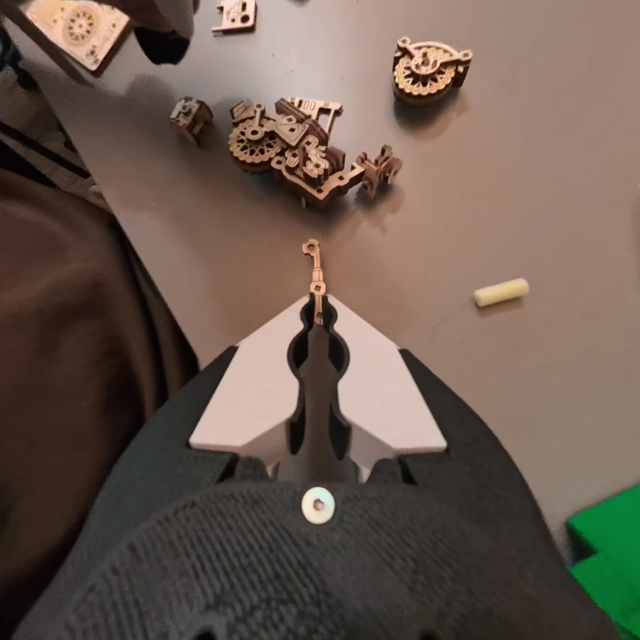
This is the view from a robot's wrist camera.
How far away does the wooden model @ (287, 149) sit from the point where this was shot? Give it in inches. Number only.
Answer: 6.1
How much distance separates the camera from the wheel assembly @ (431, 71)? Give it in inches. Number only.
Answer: 5.9
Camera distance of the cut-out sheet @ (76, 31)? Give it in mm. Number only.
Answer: 211
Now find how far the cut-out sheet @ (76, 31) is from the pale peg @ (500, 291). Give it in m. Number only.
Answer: 0.365
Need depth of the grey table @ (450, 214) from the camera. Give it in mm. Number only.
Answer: 164
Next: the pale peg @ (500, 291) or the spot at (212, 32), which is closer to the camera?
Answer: pale peg @ (500, 291)
